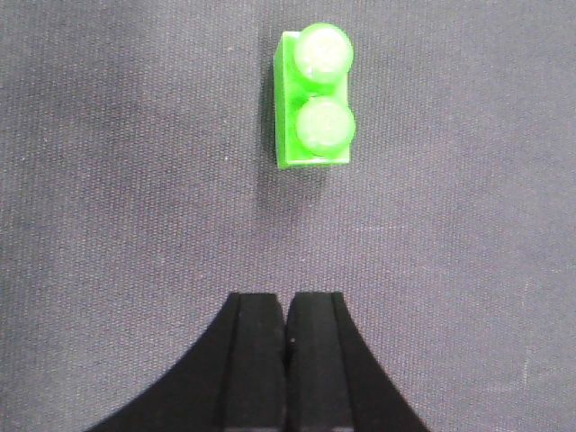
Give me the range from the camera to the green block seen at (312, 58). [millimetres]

Roughly 197 millimetres.

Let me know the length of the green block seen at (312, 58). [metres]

Roughly 0.063 metres.

